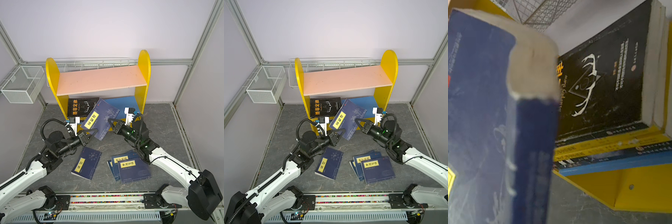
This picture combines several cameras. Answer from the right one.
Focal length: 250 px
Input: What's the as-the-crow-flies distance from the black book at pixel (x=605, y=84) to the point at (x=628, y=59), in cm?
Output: 3.4 centimeters
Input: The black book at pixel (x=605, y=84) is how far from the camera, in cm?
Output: 30.2 centimeters
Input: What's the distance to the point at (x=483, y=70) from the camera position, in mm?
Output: 114 millimeters
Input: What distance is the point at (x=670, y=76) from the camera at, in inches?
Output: 10.9 inches
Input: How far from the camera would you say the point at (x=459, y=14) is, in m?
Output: 0.131 meters
